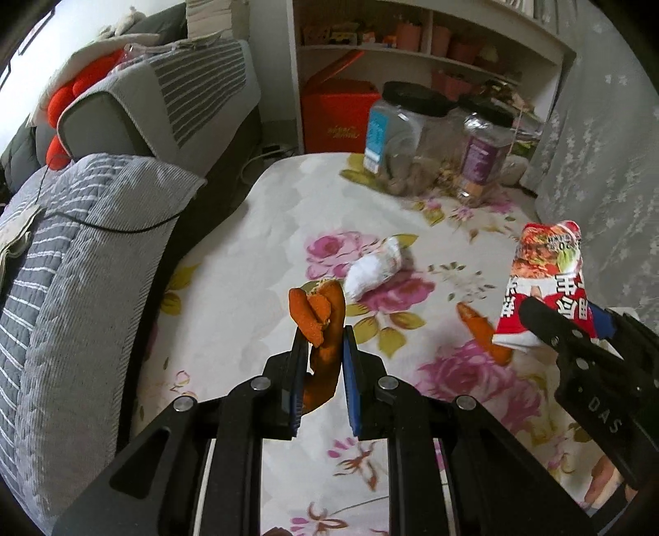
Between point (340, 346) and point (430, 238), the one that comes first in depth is point (340, 346).
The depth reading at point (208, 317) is 0.25 m.
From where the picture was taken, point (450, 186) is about 0.36 m away.
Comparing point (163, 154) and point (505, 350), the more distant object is point (163, 154).
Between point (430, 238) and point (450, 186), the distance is 0.13 m.
